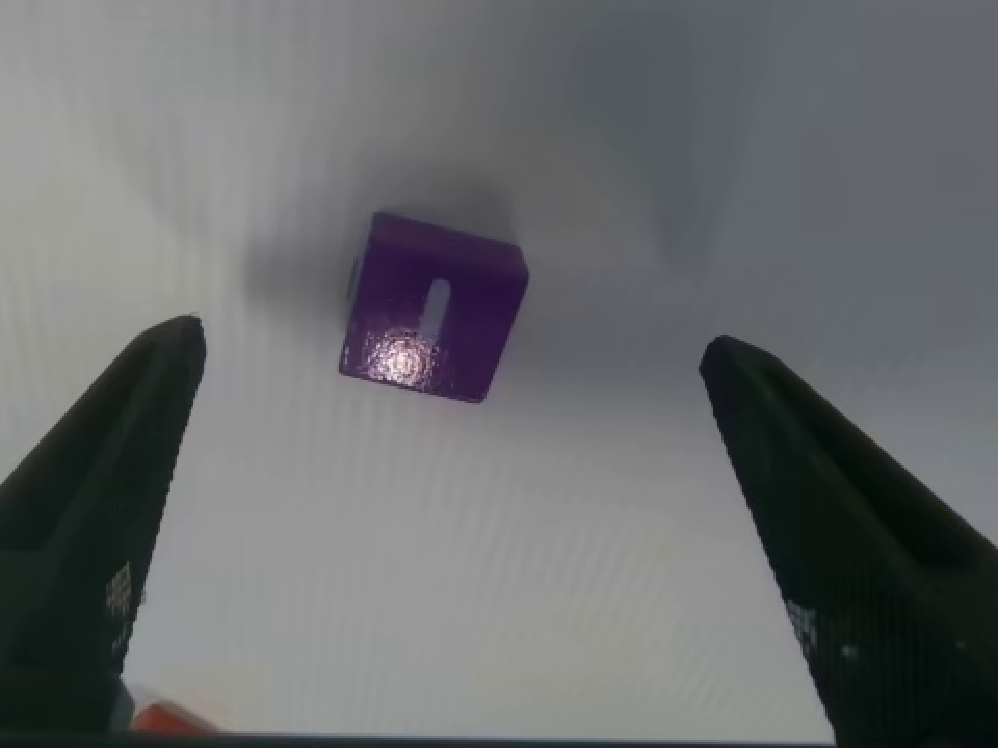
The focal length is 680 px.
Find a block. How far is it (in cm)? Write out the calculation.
Position in the image: (439, 279)
Opposite edges: (351, 290), (511, 329)
Size in the image = √((511 − 351)² + (329 − 290)²) = 165 px
Real size ≈ 3.0 cm
Depth = focal length × real size / size in the image = 680 × 3.0 / 165 = 12.4 cm
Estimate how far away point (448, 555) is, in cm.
17.8
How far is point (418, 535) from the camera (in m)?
0.174
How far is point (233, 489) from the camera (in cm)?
16.7
